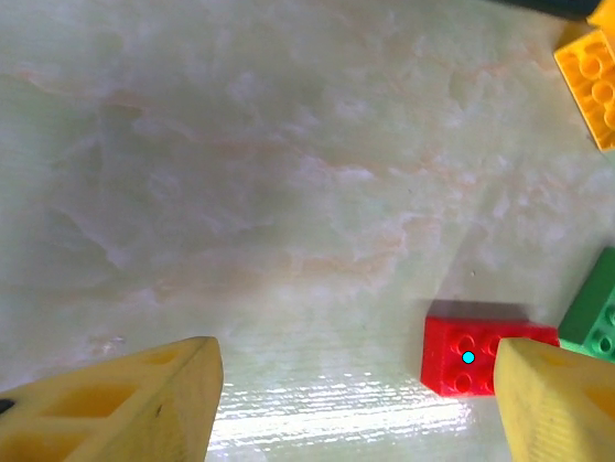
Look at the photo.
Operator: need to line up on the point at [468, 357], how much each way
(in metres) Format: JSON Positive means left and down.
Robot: {"left_m": -0.050, "down_m": 0.084}
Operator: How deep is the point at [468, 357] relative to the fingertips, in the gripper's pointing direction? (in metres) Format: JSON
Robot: {"result_m": 0.066}
